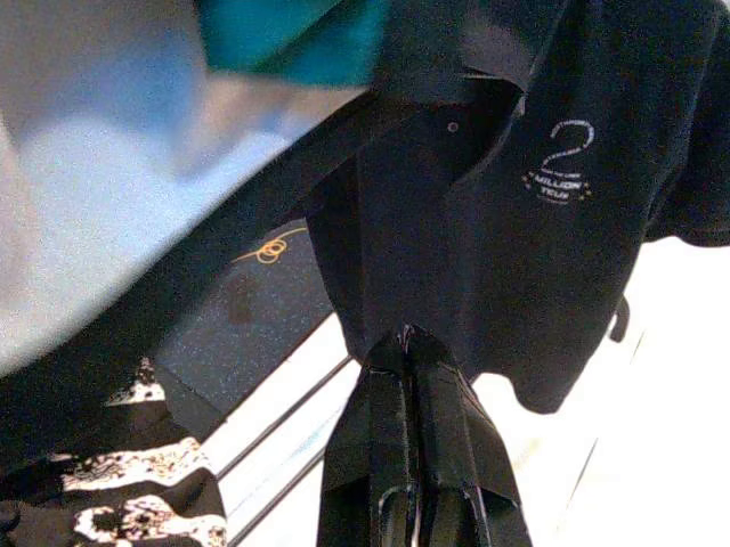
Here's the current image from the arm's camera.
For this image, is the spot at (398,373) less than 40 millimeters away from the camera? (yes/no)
No

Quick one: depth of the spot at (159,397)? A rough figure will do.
The z-distance from the camera to the spot at (159,397) is 318 millimeters.

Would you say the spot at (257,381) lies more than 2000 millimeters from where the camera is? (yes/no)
No

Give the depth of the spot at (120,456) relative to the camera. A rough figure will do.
From the viewpoint of this photo, the spot at (120,456) is 284 millimeters away.

